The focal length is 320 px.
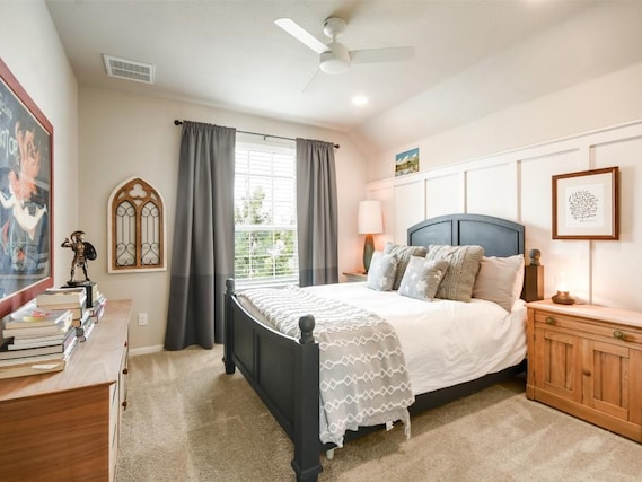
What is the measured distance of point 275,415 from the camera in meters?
1.95

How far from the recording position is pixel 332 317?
2.04m

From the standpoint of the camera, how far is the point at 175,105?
3570 millimetres

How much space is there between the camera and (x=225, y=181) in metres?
3.74

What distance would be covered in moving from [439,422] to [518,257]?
1.50 metres

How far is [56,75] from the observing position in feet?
7.81

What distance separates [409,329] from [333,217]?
2610mm

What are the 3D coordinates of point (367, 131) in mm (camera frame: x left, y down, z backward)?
(-639, -1524, -4484)

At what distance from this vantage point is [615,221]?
238 centimetres

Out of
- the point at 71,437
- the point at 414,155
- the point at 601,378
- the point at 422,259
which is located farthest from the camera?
the point at 414,155

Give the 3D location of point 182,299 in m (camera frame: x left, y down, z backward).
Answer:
(1.51, 0.64, -3.47)

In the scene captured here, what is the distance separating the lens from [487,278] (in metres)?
2.76

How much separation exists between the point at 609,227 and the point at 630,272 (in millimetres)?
344

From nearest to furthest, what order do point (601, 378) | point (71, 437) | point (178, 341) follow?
1. point (71, 437)
2. point (601, 378)
3. point (178, 341)

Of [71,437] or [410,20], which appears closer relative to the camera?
[71,437]

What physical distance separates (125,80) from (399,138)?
3140 millimetres

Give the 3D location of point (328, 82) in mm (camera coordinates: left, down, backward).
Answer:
(-75, -1583, -3220)

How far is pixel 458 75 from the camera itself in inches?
120

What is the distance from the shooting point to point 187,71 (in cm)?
297

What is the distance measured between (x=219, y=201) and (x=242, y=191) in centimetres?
44

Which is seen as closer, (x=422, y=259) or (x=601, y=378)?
(x=601, y=378)

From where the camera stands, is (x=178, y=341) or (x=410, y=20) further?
(x=178, y=341)

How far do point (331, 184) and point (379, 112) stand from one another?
1.11m
